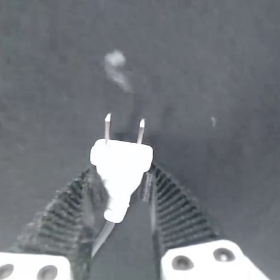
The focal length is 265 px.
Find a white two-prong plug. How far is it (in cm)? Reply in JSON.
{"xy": [121, 158], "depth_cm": 10.5}
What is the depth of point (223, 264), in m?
0.07
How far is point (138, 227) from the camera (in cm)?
14.0
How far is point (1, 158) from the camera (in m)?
0.12
